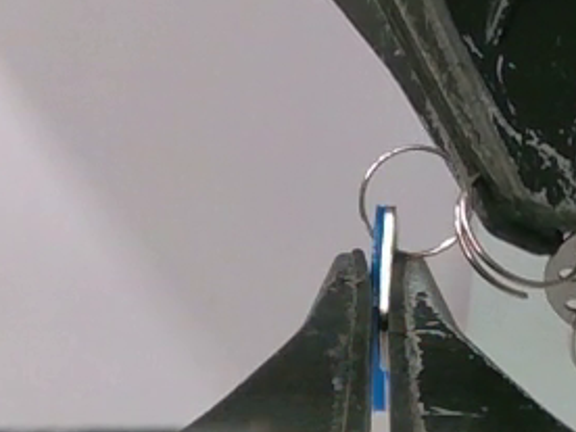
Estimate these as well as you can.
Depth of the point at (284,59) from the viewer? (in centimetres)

81.4cm

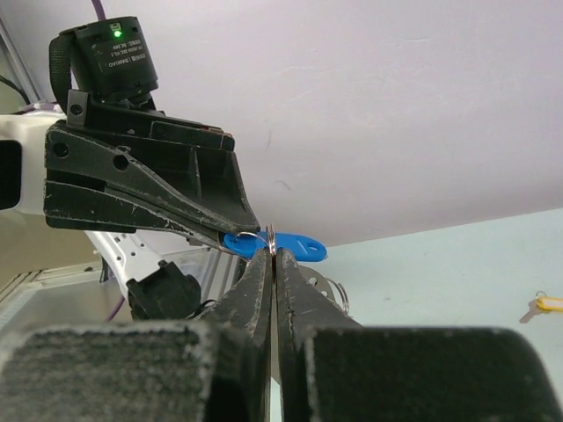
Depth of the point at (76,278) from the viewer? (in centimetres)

84.9cm

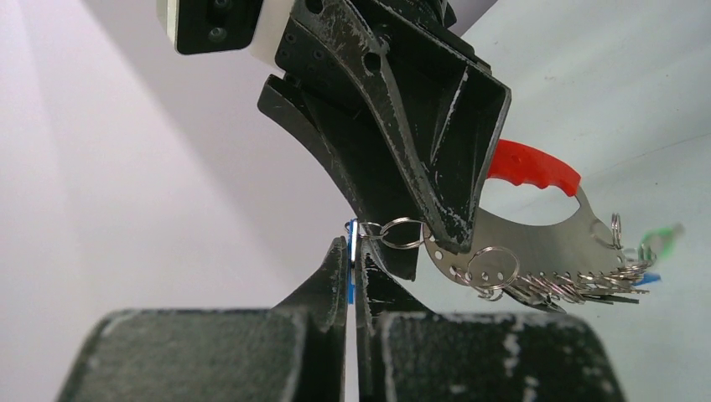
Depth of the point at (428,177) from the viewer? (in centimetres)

14.0cm

